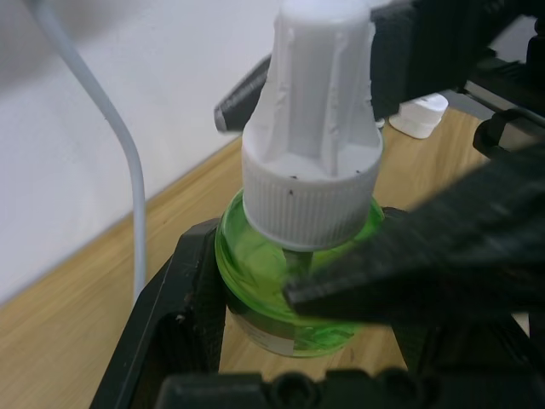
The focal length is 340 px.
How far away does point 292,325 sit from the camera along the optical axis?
73 mm

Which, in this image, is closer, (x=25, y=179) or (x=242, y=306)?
(x=242, y=306)

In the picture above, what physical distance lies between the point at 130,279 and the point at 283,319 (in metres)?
0.182

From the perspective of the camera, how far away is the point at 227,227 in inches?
2.97

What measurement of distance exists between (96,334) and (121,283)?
35 mm

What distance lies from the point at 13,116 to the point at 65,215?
7.2 centimetres

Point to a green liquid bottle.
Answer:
[257,268]

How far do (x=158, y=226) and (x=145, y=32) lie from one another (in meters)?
0.135

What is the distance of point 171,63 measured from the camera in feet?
0.722

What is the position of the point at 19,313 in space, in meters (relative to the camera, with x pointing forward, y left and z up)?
(0.196, 0.148, -0.065)

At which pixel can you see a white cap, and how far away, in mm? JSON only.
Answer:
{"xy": [313, 145], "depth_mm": 57}

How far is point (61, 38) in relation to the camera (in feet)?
0.469

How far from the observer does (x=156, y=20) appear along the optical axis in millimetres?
194

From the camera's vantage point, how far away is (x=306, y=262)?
67mm

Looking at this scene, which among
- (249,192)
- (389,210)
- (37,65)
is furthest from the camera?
(37,65)

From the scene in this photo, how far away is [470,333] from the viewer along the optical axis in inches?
2.65

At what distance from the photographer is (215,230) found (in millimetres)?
81

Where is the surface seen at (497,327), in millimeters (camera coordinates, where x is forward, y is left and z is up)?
(65, -44, -24)

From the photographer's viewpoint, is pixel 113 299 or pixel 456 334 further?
pixel 113 299
